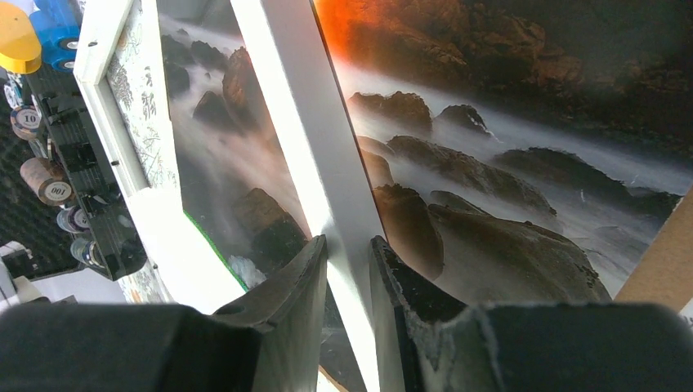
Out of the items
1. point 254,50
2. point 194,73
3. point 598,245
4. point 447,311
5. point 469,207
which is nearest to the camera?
point 447,311

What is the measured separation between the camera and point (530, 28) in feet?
0.318

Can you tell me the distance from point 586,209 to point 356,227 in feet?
0.272

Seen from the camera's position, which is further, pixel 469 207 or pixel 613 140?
pixel 469 207

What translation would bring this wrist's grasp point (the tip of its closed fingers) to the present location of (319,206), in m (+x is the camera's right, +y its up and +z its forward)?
(-0.012, 0.016, 0.001)

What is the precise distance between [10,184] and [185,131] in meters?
0.554

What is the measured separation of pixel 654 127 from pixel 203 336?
10.7cm

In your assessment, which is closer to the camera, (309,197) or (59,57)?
(309,197)

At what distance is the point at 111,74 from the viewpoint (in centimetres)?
36.3

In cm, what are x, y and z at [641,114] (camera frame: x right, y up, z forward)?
(7.2, 2.1, 8.6)

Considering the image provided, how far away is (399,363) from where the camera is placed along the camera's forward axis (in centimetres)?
6.2

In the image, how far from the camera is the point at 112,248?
17.96 inches

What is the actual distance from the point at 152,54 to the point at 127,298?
67.7cm

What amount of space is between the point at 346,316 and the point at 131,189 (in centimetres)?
34.4

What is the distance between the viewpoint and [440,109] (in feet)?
0.403

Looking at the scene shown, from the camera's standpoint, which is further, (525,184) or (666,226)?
(525,184)

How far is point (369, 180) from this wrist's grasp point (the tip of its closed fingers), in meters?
0.030

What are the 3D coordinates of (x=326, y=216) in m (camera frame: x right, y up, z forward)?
(-0.010, -0.007, 0.149)

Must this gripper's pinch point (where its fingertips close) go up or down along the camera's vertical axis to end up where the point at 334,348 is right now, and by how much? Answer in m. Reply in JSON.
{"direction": "down", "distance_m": 0.074}

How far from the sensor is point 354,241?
15.0 cm

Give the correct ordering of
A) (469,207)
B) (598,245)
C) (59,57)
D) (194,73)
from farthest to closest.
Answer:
1. (59,57)
2. (194,73)
3. (469,207)
4. (598,245)

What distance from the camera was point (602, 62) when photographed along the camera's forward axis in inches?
3.48

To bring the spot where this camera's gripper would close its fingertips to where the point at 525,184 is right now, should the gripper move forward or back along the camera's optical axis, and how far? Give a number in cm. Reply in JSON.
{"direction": "back", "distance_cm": 3.9}

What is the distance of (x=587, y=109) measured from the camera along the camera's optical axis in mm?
93

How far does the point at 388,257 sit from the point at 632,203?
0.068m

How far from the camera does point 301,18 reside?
0.145m

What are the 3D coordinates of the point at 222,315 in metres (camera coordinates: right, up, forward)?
(-0.025, -0.023, 0.070)
